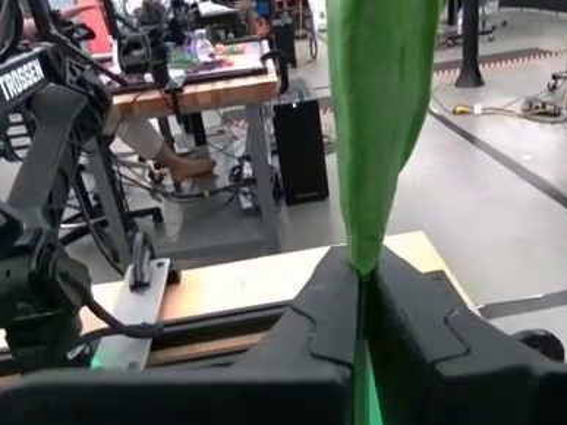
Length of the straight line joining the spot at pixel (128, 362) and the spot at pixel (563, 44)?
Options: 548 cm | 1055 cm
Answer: 548 cm
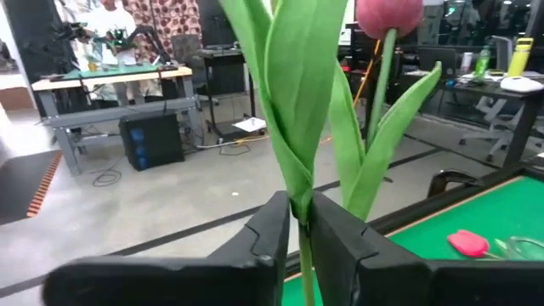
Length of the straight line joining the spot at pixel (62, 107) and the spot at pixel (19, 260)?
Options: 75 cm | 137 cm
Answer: 137 cm
